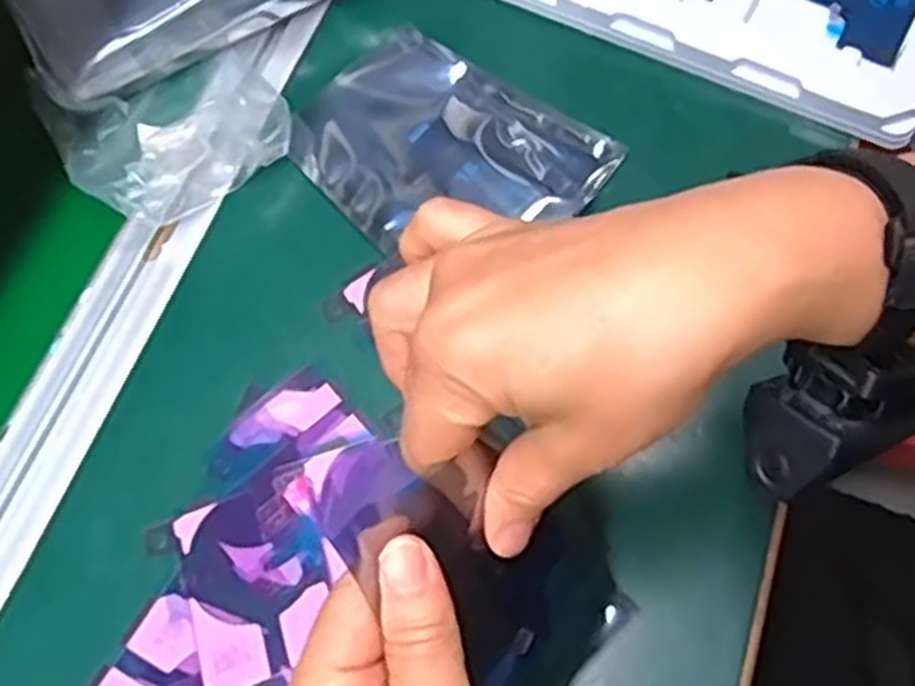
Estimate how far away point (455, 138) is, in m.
0.454
